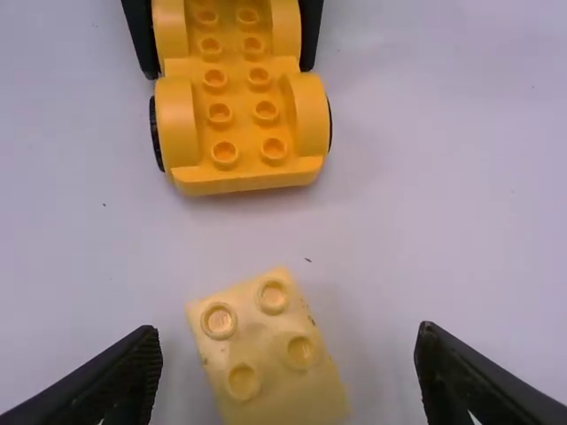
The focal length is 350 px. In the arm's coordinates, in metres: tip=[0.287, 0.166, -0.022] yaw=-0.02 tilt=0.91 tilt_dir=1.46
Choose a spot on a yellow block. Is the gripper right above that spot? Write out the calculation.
Yellow block: at (243, 119)
Going straight down, the gripper lands at: (287, 343)
Offset right in the picture: about -0.014 m
Offset up in the picture: about 0.074 m
Picture right, in the arm's axes = (cos(yaw), sin(yaw)) = (cos(-0.02), sin(-0.02)) = (1.000, -0.020)
Picture up, in the arm's axes = (-sin(yaw), cos(yaw)) = (0.020, 1.000)
Move = offset right * picture right + offset up * picture up = -0.014 * (1.000, -0.020) + 0.074 * (0.020, 1.000) = (-0.013, 0.074) m
Goal = tip + move = (0.287, 0.166) + (-0.013, 0.074) = (0.274, 0.240) m
Distance to move = sqrt((-0.013)^2 + 0.074^2) = 0.075 m
Lined up (within 0.02 m)? 0.075 >= 0.02, so no
